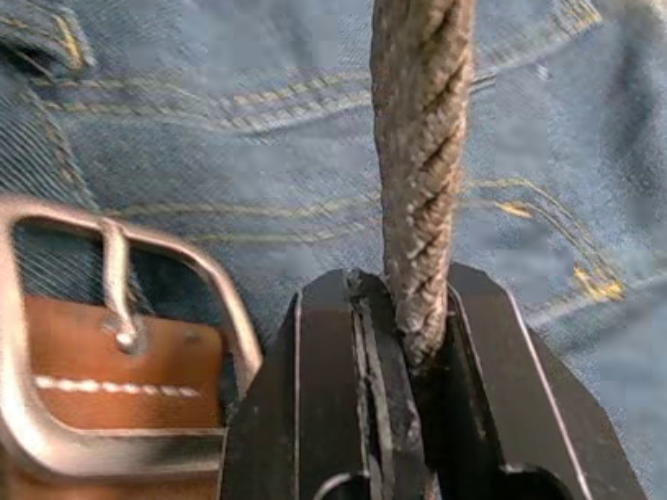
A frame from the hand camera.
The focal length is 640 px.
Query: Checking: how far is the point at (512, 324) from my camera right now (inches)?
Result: I'd estimate 2.8 inches.
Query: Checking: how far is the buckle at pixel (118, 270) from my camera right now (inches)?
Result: I'd estimate 4.0 inches.
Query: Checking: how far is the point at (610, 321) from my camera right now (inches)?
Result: I'd estimate 6.6 inches.
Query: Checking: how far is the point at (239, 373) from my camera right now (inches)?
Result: I'd estimate 3.6 inches.
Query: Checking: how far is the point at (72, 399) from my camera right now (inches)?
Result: I'd estimate 3.3 inches.
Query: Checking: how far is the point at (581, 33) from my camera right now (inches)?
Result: I'd estimate 9.9 inches.
